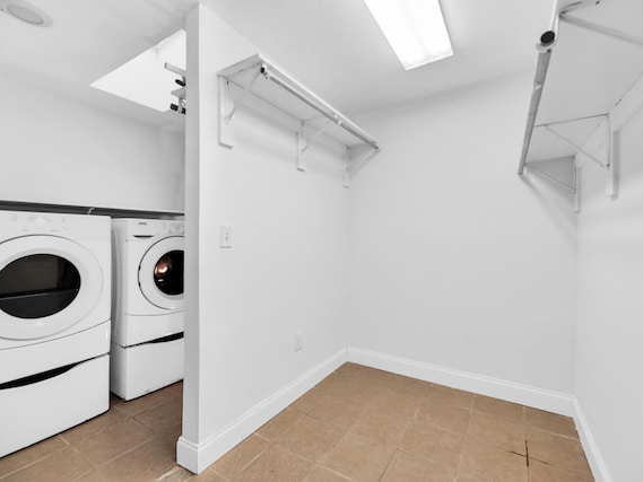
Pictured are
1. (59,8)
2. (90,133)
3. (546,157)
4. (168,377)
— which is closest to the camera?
(59,8)

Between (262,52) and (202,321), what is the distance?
1.65 m

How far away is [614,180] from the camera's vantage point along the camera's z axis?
1.21 m

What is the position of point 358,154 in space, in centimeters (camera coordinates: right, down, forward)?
(34, -79, 263)

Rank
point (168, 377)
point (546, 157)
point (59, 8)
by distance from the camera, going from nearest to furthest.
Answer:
point (59, 8) < point (546, 157) < point (168, 377)

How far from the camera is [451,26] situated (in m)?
1.58

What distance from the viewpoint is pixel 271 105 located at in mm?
1825

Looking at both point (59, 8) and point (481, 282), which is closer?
point (59, 8)

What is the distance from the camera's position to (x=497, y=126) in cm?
205

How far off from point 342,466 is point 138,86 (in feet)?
10.4

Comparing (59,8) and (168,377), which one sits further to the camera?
(168,377)

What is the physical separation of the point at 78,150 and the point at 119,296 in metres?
1.47

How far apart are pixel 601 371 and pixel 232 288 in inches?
73.5

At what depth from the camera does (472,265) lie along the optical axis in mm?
2135

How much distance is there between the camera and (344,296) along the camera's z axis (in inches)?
104

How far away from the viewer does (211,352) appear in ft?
4.88

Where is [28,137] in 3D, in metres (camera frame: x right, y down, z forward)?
(-2.28, -0.81, 2.38)

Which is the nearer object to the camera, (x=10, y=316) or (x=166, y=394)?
(x=10, y=316)

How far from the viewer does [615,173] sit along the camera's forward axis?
1.21 m

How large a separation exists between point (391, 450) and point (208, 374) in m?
1.03

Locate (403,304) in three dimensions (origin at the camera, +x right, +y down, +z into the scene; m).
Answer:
(0.70, 0.53, 2.41)

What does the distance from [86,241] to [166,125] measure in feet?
5.78

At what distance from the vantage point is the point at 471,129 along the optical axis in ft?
7.02
